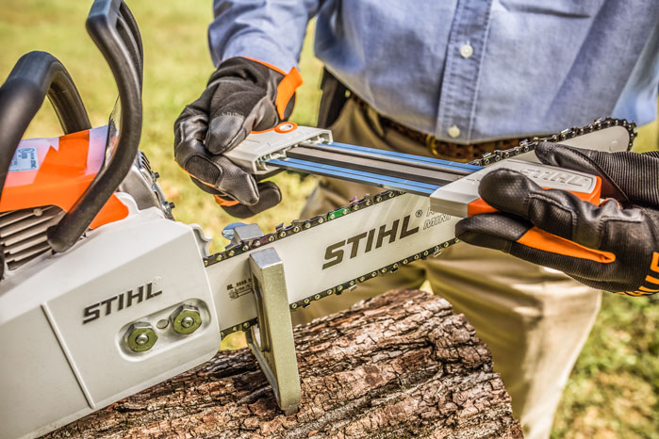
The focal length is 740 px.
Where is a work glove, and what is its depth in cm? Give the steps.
Location: (229, 126)
Edges: (216, 200), (252, 60)
Span in pixels = √((252 - 216)² + (200 - 60)²) = 145 px
Real span ≈ 12.6 cm
Distance from the camera = focal length · real span / span in pixels = 740 · 12.6 / 145 = 64.3 cm
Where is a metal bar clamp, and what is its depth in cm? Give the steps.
Location: (273, 328)
Edges: (251, 224), (287, 414)
Span in pixels = √((287 - 251)² + (414 - 224)²) = 193 px
Real span ≈ 14.7 cm
Distance from the camera = focal length · real span / span in pixels = 740 · 14.7 / 193 = 56.4 cm
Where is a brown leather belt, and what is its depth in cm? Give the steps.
Location: (441, 144)
Edges: (351, 97), (517, 144)
Span in pixels = √((517 - 351)² + (144 - 97)²) = 173 px
Real span ≈ 17.7 cm
Distance from the camera = focal length · real span / span in pixels = 740 · 17.7 / 173 = 75.7 cm
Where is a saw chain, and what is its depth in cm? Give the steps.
Location: (388, 197)
Edges: (222, 329), (626, 121)
Span in pixels = √((626 - 222)² + (329 - 121)²) = 454 px
Real span ≈ 35.5 cm
Distance from the camera = focal length · real span / span in pixels = 740 · 35.5 / 454 = 57.9 cm
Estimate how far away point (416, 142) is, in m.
0.80
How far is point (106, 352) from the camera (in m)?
0.54
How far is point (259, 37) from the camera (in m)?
0.74
